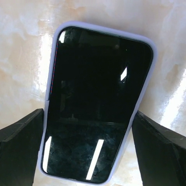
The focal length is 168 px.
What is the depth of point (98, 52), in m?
0.117
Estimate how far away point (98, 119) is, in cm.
13.7
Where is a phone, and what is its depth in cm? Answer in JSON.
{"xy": [94, 89], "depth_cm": 12.8}
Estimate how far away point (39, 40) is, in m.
0.147
